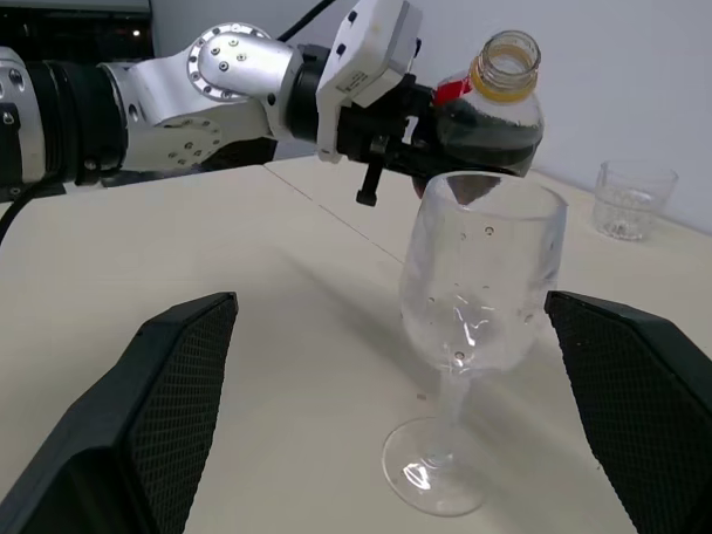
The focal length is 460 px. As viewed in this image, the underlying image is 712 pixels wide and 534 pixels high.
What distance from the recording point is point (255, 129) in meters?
0.291

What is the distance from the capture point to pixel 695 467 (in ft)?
0.203

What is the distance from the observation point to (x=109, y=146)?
9.99 inches

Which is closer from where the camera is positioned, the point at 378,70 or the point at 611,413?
the point at 611,413

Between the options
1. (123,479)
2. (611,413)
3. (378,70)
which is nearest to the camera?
(123,479)

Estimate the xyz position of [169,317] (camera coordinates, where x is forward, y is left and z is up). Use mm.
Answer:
(79, 32, -9)

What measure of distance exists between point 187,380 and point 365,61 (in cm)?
18.9

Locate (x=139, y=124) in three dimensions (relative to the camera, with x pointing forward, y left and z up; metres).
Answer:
(0.258, 0.123, 0.081)

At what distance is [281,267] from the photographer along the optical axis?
1.552ft

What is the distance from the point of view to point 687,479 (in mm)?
63

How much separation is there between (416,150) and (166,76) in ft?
0.499

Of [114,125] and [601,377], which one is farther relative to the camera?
[114,125]

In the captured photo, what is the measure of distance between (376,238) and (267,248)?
12.8 cm

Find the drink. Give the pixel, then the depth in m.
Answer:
[479, 146], 0.248 m

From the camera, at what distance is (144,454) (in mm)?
60

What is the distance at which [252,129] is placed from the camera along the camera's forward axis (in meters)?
0.290

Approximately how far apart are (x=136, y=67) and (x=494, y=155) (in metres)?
0.211

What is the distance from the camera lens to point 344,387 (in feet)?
1.100
